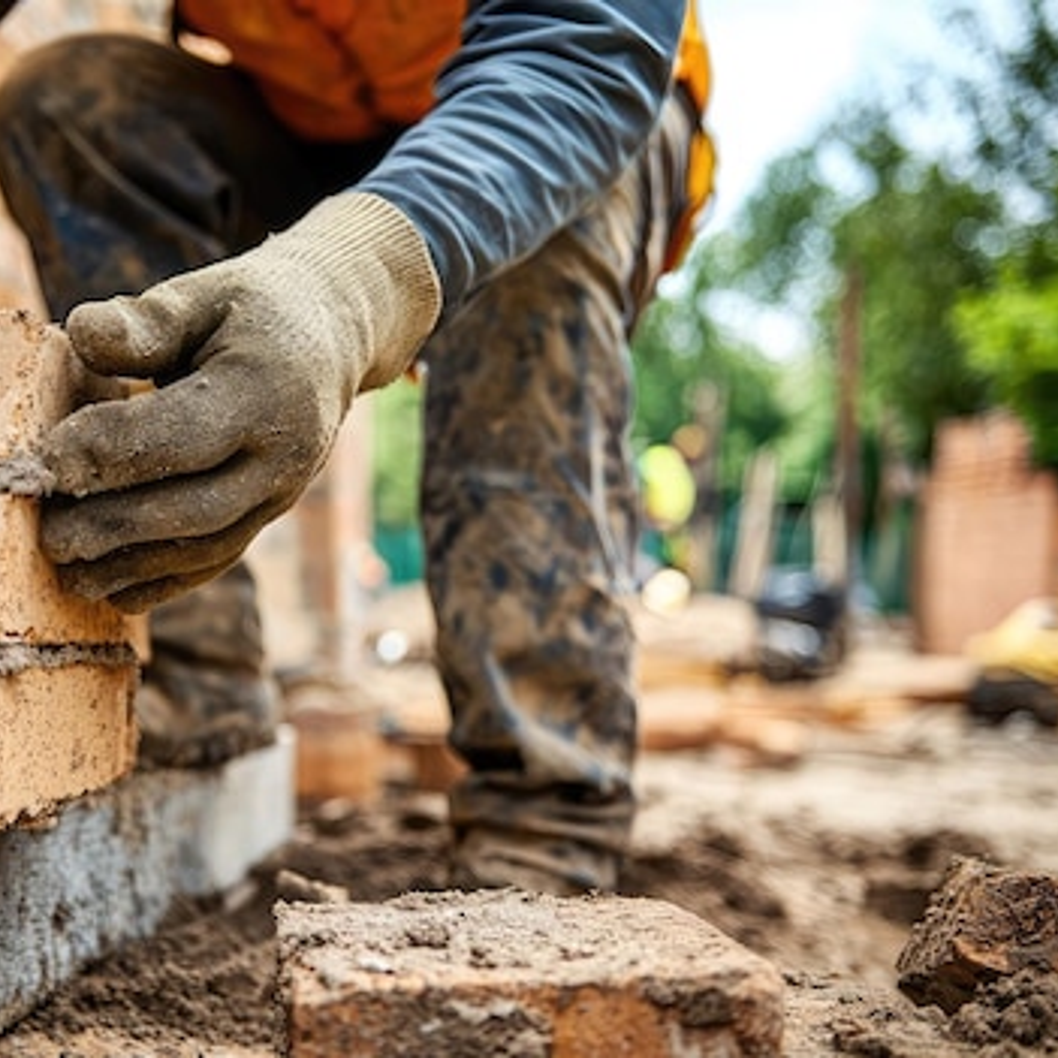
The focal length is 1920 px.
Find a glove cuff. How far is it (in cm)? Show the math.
Position in the image: (375, 275)
Edges: (336, 197), (411, 363)
Apparent span = sqrt((411 - 336)^2 + (363 - 197)^2) = 182 px
Physical span: about 9.8 cm
Depth = focal length * physical span / apparent span = 1920 * 9.8 / 182 = 103.4 cm
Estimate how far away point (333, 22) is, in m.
1.315
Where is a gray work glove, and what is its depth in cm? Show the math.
Position in the image: (227, 396)
Edges: (61, 583), (405, 218)
Apparent span = sqrt((405 - 61)^2 + (583 - 218)^2) = 502 px
Physical span: about 24.8 cm
Depth = focal length * physical span / apparent span = 1920 * 24.8 / 502 = 94.9 cm
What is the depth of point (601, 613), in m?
1.349
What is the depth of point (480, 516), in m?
1.365
